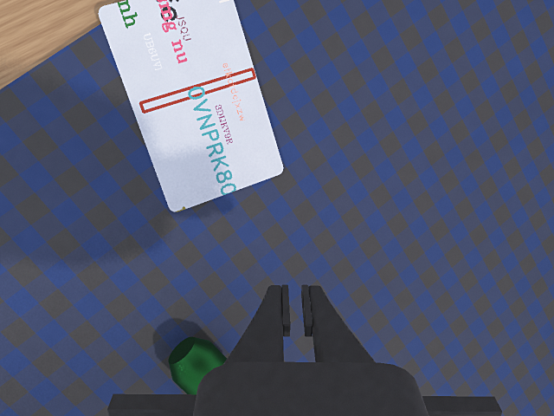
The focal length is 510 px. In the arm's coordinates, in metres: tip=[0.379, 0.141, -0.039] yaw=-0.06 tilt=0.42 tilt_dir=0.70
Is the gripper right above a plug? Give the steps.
Plug: pixel (193, 362)
Where the gripper would land: (257, 257)
Gap right in the picture ~ -0.034 m
Gap up in the picture ~ -0.037 m
Picture right, in the arm's axes = (cos(yaw), sin(yaw)) = (cos(-0.06), sin(-0.06)) = (0.998, -0.060)
Picture up, in the arm's axes = (-sin(yaw), cos(yaw)) = (0.060, 0.998)
Move = gap right * picture right + gap up * picture up = -0.034 * (0.998, -0.060) + (-0.037) * (0.060, 0.998) = (-0.036, -0.035) m
Target = tip + move = (0.379, 0.141) + (-0.036, -0.035) = (0.343, 0.106) m
Length of the move = sqrt((-0.036)**2 + (-0.035)**2) = 0.050 m
Lined up (within 0.02 m)? 0.050 >= 0.02, so no
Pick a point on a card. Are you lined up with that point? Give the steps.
Card: pixel (193, 95)
Where the gripper would land: (257, 257)
Gap right in the picture ~ -0.028 m
Gap up in the picture ~ 0.071 m
Picture right, in the arm's axes = (cos(yaw), sin(yaw)) = (cos(-0.06), sin(-0.06)) = (0.998, -0.060)
Picture up, in the arm's axes = (-sin(yaw), cos(yaw)) = (0.060, 0.998)
Move = gap right * picture right + gap up * picture up = -0.028 * (0.998, -0.060) + 0.071 * (0.060, 0.998) = (-0.024, 0.073) m
Target = tip + move = (0.379, 0.141) + (-0.024, 0.073) = (0.355, 0.214) m
Length of the move = sqrt((-0.024)**2 + 0.073**2) = 0.077 m
Lined up (within 0.02 m)? 0.077 >= 0.02, so no
